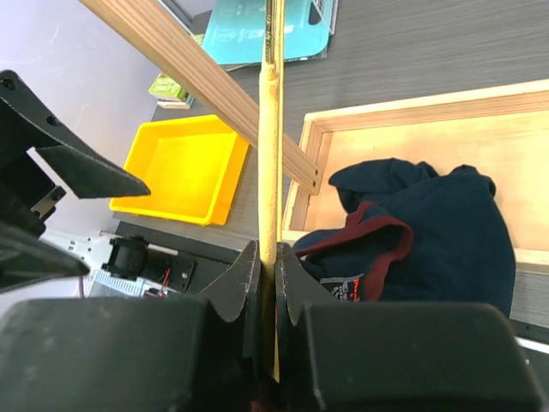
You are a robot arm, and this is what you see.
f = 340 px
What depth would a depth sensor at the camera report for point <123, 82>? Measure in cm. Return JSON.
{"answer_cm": 95.4}
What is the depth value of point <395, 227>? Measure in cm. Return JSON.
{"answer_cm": 36.8}
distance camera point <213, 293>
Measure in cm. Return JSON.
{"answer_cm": 8.5}
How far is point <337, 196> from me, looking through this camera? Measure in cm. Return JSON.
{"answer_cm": 57.4}
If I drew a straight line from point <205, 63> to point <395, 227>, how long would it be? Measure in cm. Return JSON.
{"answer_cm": 27.5}
